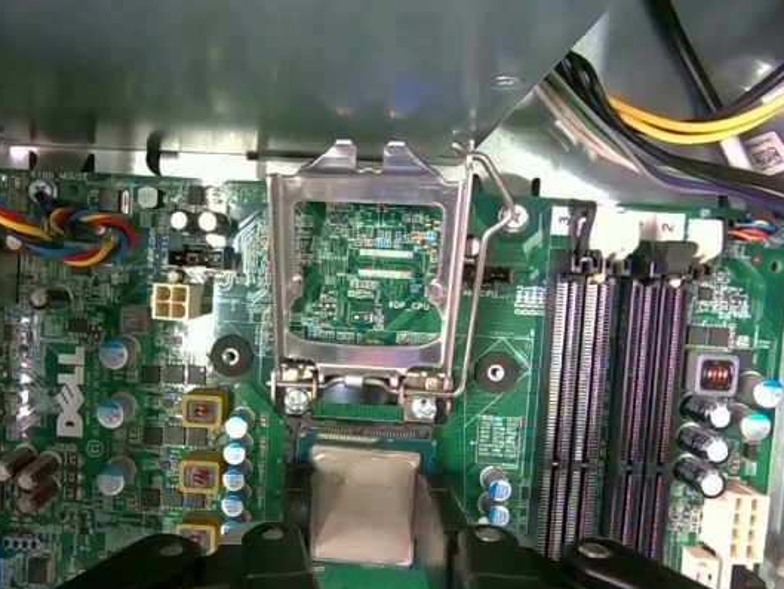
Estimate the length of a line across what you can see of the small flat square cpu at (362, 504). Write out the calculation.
True size ~ 3.1 cm
Opposite edges: (358, 563), (366, 449)
Apparent size = sqrt((366 - 358)**2 + (563 - 449)**2) = 114 px
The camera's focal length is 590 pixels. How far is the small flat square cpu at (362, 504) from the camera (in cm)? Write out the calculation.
Distance from the camera = focal length * true size / apparent size = 590 * 3.1 / 114 = 16.0 cm
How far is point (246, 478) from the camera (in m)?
0.165
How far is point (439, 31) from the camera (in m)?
0.076
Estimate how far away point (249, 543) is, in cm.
10.7
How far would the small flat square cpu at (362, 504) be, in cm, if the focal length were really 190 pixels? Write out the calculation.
Distance from the camera = focal length * true size / apparent size = 190 * 3.1 / 114 = 5.2 cm
